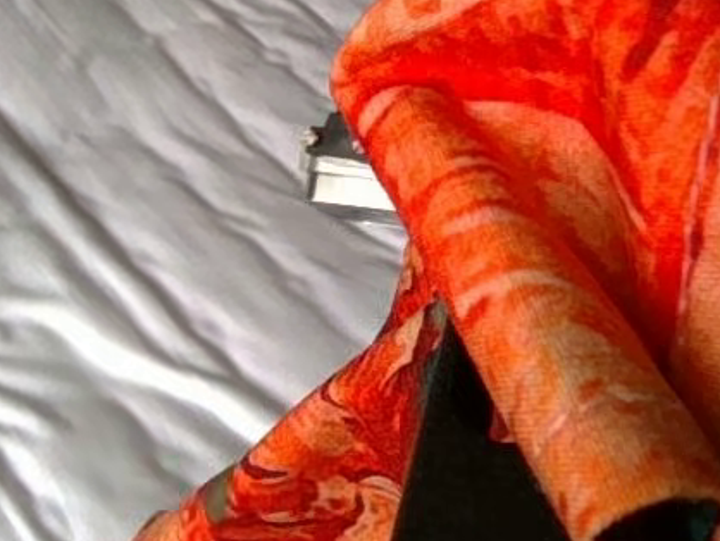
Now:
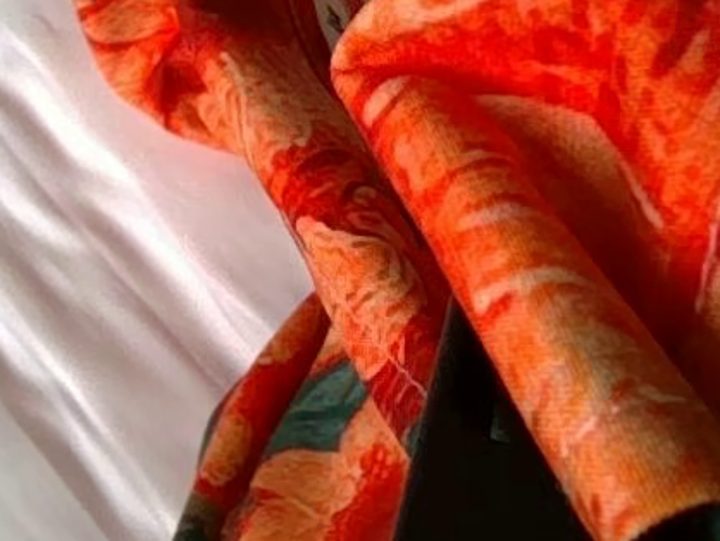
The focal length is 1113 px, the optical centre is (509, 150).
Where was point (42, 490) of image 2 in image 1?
out of view
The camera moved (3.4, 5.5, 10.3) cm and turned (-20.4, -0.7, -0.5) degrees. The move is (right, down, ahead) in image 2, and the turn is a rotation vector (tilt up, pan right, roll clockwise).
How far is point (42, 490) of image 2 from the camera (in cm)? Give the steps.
Same point in image 1: out of view, so can't triangulate
Depth by eye ≈ 37.2 cm
